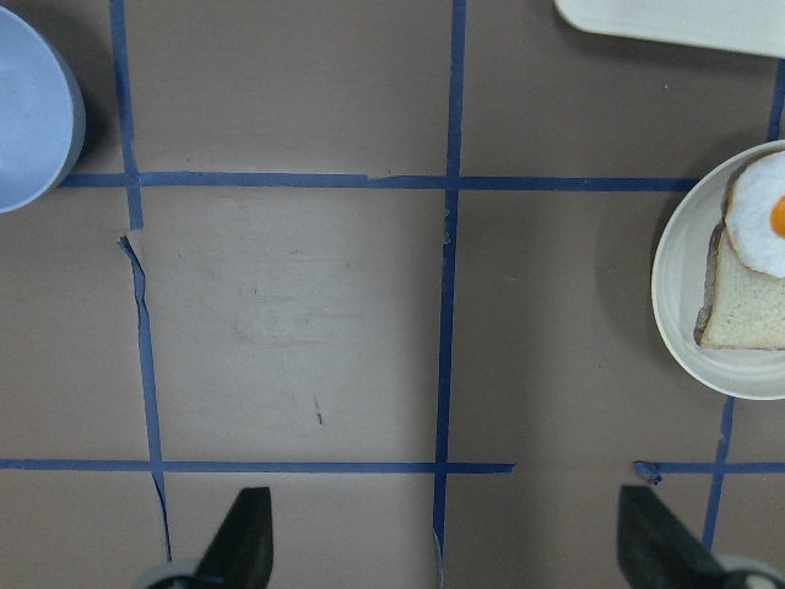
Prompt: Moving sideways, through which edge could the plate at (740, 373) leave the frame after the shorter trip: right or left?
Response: Right

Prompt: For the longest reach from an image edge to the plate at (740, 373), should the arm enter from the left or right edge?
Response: Left

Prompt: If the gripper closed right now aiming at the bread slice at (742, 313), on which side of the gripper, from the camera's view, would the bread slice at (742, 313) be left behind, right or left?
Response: Right

